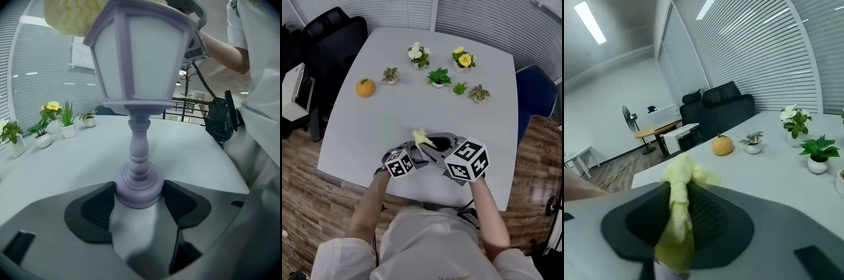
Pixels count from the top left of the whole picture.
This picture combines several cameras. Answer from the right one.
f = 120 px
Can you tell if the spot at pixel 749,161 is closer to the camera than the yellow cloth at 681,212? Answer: no
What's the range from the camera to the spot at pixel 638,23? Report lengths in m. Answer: 1.548 m
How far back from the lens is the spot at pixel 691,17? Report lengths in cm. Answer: 90.3 cm
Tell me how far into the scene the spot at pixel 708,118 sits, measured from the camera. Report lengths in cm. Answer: 112.9 cm
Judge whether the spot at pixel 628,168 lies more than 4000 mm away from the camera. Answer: no
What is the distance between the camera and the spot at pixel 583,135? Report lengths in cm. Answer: 238.3 cm
